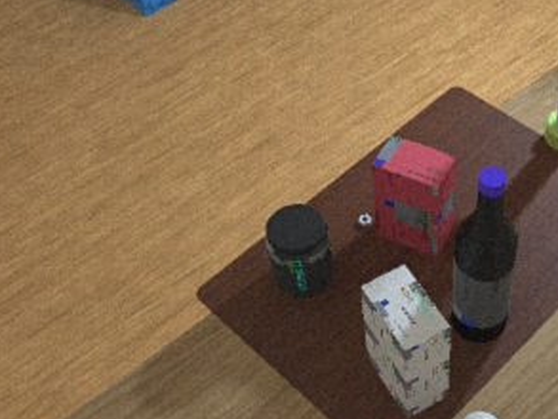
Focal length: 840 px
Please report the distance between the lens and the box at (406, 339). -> I'd say 36.9 inches.
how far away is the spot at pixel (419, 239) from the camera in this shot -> Estimated at 47.2 inches.
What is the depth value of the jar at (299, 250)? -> That's 43.8 inches.
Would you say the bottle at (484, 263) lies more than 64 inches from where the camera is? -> Nope.
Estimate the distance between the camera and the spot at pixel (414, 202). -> The spot at pixel (414, 202) sits about 45.0 inches away.
